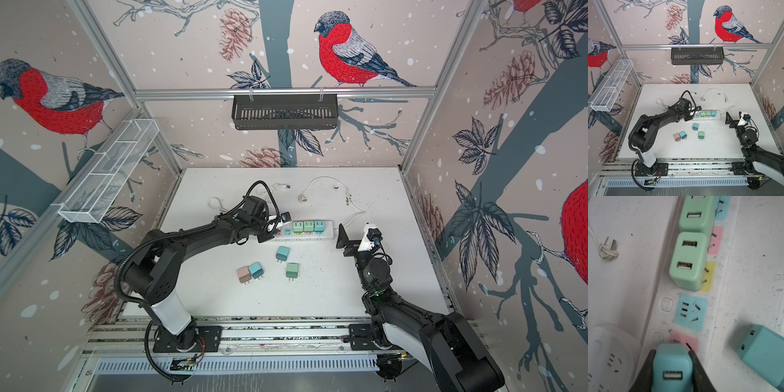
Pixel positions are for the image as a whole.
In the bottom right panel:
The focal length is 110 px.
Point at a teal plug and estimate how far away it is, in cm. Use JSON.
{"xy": [671, 363], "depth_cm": 7.0}
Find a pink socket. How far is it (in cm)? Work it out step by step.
Location: (692, 341)
Edges: (669, 335), (698, 346)
Span in pixels = √((698 − 669)² + (346 − 335)²) = 31 px
Actual span ≈ 3.4 cm
Distance = focal length × actual span ÷ span in pixels = 110 × 3.4 ÷ 31 = 12.1 cm
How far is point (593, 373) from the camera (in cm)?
15.8
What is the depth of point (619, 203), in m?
0.244
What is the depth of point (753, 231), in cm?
14.7
